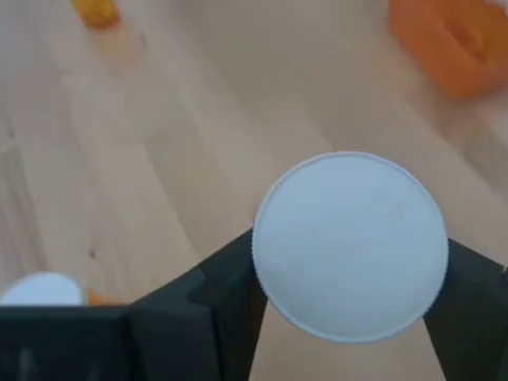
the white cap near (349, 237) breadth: 5 centimetres
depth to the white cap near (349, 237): 8 centimetres
